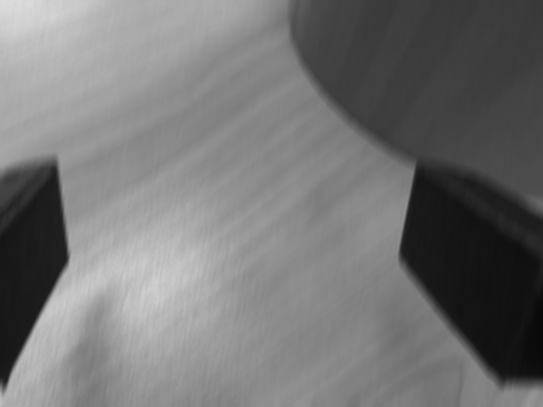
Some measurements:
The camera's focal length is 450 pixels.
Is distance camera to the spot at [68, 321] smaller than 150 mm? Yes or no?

Yes.

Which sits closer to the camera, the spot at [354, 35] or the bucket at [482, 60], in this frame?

The bucket at [482, 60].

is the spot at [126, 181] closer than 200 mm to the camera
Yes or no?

Yes.

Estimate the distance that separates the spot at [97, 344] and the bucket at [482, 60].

Around 125 mm.

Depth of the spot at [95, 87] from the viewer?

Around 156 mm.

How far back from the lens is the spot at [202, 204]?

Around 141 mm.

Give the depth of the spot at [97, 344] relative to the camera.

Around 115 mm.

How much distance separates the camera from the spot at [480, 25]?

Around 115 mm.

